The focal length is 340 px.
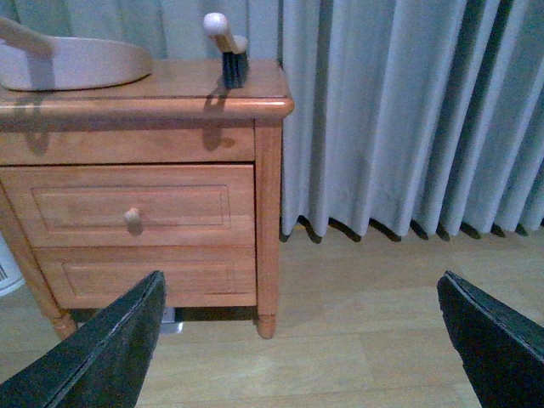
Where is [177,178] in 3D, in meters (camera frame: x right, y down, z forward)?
(-0.144, -0.044, 0.513)

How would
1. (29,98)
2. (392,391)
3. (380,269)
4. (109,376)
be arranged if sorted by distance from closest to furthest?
(109,376) → (29,98) → (392,391) → (380,269)

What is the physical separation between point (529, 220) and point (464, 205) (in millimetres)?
275

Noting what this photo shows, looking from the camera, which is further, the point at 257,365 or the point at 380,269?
the point at 380,269

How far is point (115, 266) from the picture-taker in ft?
1.906

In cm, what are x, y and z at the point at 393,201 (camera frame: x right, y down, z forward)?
(37.2, -2.1, 103.3)

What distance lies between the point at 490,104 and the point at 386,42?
0.311 meters

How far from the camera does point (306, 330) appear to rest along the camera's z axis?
0.759 m

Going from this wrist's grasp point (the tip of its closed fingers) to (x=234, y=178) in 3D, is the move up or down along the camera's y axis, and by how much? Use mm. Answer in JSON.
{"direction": "up", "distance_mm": 67}

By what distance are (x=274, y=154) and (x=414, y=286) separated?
23.74 inches

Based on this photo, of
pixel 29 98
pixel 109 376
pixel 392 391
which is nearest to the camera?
pixel 109 376

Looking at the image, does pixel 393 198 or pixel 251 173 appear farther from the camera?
pixel 393 198

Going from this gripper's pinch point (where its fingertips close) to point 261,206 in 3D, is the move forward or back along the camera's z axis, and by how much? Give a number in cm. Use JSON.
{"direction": "forward", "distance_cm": 43.4}

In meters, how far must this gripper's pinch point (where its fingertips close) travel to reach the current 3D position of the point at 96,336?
0.054

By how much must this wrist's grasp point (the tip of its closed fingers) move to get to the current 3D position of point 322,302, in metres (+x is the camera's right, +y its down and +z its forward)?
(0.116, 0.209, 0.730)

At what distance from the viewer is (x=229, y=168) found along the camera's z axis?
0.509m

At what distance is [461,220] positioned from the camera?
1133mm

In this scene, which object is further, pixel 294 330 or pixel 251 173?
pixel 294 330

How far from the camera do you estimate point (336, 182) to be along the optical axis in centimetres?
101.4

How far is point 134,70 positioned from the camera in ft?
1.797

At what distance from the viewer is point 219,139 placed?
48.3 centimetres

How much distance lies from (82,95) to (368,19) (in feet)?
2.066

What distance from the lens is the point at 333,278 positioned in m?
0.899

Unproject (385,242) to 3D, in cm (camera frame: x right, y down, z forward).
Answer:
(34.5, 10.6, 103.0)

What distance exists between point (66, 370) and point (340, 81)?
0.810m

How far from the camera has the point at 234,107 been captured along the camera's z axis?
0.451 metres

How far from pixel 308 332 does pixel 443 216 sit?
605 mm
